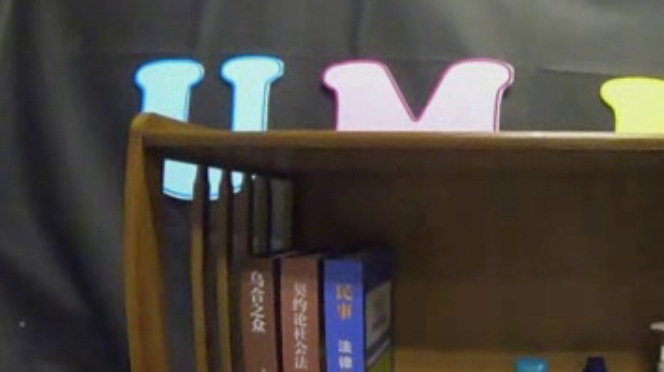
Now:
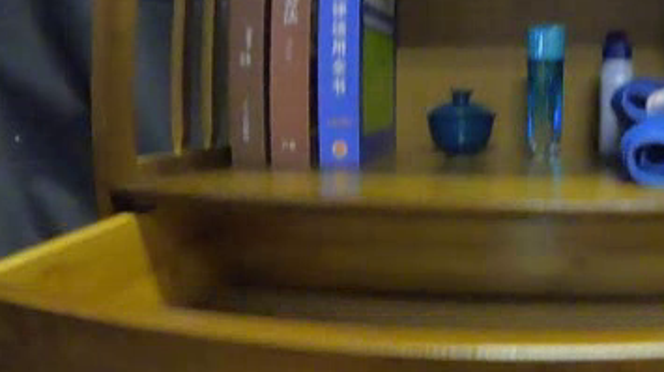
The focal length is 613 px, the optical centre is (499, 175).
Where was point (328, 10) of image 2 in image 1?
[335, 361]
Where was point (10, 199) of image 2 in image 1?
out of view
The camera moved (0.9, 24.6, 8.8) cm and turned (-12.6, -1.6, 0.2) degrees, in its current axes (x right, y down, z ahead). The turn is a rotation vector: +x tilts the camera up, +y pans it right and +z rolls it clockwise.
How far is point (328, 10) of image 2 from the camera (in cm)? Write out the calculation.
In image 1: (335, 361)
Lens distortion: too large to triangulate
Estimated depth ~ 51.7 cm
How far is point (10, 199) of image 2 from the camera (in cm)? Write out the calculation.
In image 1: out of view, so can't triangulate
Estimated depth ~ 104.6 cm
